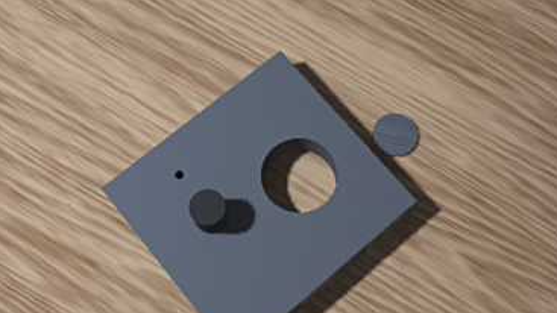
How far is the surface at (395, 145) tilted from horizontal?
about 0 deg
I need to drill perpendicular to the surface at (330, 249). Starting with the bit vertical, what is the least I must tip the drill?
about 0 deg
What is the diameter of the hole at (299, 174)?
about 3.6 cm
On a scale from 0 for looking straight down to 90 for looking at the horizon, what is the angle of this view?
about 17 deg
